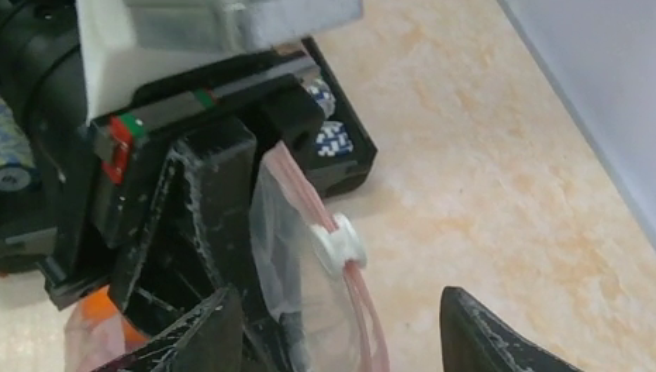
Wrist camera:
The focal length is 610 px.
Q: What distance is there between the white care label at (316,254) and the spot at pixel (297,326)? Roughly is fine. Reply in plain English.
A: I can't spot any white care label.
